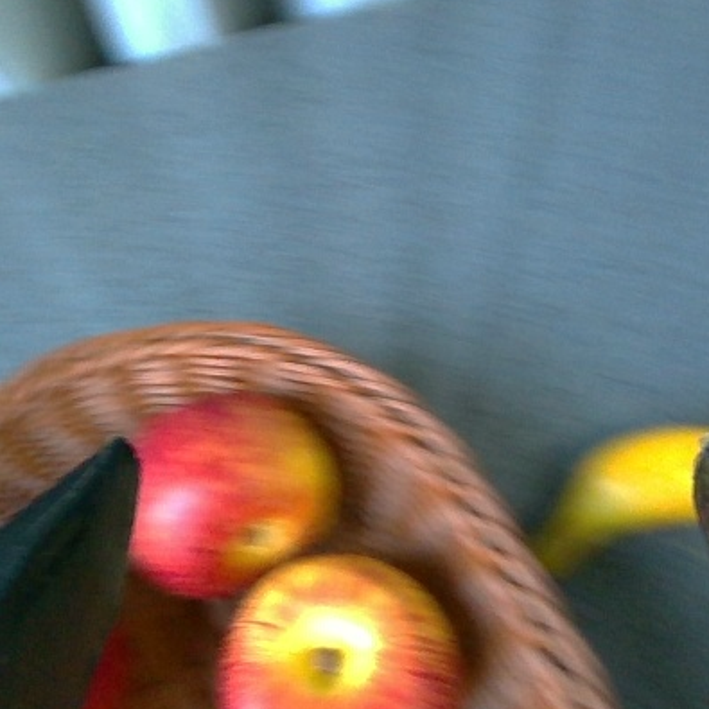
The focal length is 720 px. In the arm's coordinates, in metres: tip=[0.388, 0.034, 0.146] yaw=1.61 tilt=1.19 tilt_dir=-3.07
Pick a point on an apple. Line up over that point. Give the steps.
Apple: pixel (340, 645)
Where the gripper would land: (392, 670)
Offset right in the picture ≈ -0.016 m
Offset up in the picture ≈ 0.008 m
Picture right, in the arm's axes = (cos(yaw), sin(yaw)) = (cos(1.61), sin(1.61)) = (-0.039, 0.999)
Picture up, in the arm's axes = (-sin(yaw), cos(yaw)) = (-0.999, -0.039)
Move = offset right * picture right + offset up * picture up = -0.016 * (-0.039, 0.999) + 0.008 * (-0.999, -0.039) = (-0.007, -0.016) m
Target = tip + move = (0.388, 0.034) + (-0.007, -0.016) = (0.381, 0.018) m
Length of the move = sqrt((-0.007)^2 + (-0.016)^2) = 0.017 m
Already lined up (within 0.02 m)? 0.017 < 0.02, so yes
